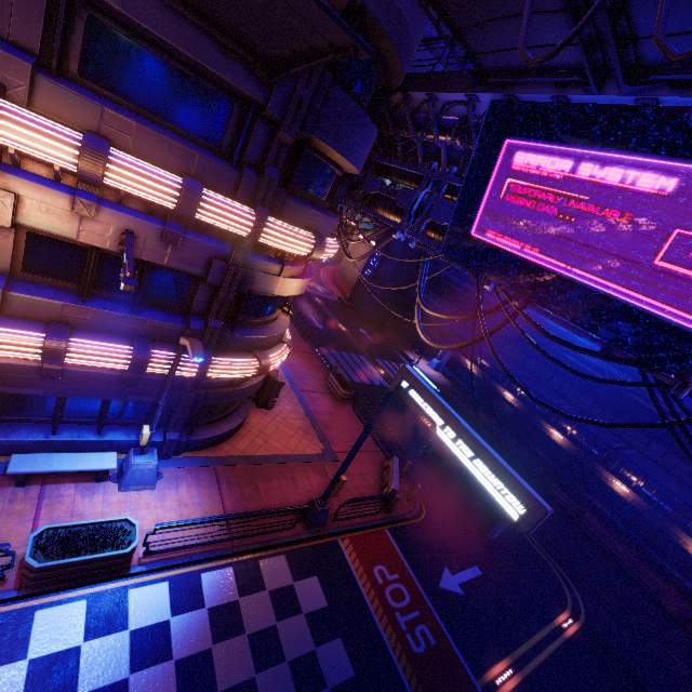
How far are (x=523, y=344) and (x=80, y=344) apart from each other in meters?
32.5

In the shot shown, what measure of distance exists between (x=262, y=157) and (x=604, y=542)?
29.3 meters

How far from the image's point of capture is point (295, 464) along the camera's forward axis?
50.8 feet

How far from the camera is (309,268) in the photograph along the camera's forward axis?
1461cm

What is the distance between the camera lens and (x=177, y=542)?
10023mm

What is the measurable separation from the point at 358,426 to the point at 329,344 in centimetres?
1120

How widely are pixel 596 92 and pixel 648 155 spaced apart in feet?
6.77

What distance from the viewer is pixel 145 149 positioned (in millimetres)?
7871

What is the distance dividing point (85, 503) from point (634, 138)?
53.5 ft

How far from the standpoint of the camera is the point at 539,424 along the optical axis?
29.5 m

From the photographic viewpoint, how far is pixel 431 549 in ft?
49.7

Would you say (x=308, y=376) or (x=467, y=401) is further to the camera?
(x=467, y=401)

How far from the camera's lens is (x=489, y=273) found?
10.2 metres

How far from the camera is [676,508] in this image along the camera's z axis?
22.4 metres

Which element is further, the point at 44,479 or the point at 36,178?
the point at 44,479

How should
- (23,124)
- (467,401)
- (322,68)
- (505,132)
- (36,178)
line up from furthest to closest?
(467,401) > (505,132) > (322,68) > (36,178) > (23,124)

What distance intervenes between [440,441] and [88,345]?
9.56 meters

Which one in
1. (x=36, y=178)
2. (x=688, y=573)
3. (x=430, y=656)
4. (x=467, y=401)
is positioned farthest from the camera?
(x=467, y=401)

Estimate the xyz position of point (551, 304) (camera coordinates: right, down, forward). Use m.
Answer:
(5.17, -1.04, 8.68)

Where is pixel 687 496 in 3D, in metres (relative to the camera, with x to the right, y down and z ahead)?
(19.15, 8.47, 19.42)

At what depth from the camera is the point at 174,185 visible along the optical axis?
25.5ft

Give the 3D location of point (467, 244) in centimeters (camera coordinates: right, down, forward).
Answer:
(379, -315, 1078)

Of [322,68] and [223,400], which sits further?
[223,400]
